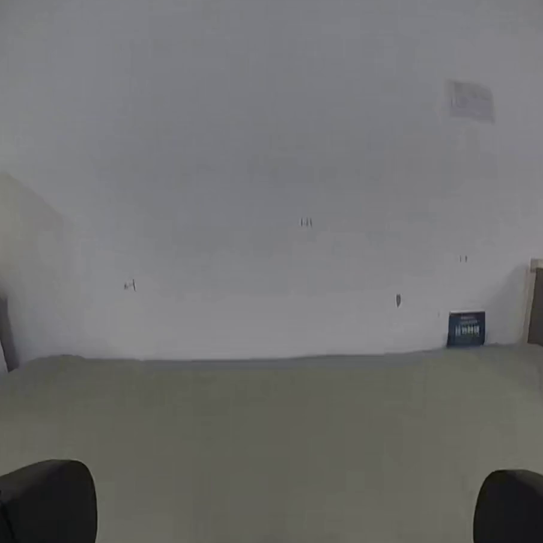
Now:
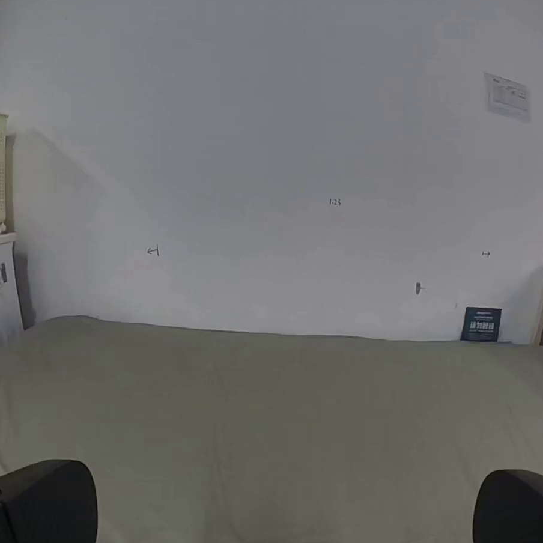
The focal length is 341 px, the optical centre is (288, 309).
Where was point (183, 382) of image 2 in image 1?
[167, 415]
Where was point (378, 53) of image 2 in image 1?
[338, 69]
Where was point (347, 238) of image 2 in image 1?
[322, 257]
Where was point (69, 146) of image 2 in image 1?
[41, 185]
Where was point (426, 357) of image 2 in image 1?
[412, 368]
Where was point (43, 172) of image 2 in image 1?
[17, 213]
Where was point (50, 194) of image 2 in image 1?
[25, 234]
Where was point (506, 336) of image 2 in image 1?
[493, 337]
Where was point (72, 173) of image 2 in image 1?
[45, 213]
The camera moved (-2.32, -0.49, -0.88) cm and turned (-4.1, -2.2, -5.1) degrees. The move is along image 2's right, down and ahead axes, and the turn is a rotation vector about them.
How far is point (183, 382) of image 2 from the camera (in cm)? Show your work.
Same point in image 1: (167, 415)
Lens distortion: too large to triangulate
Depth by eye: about 81.7 cm
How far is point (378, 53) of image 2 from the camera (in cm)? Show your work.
Same point in image 1: (338, 69)
Lens distortion: too large to triangulate
Depth by eye: about 96.3 cm
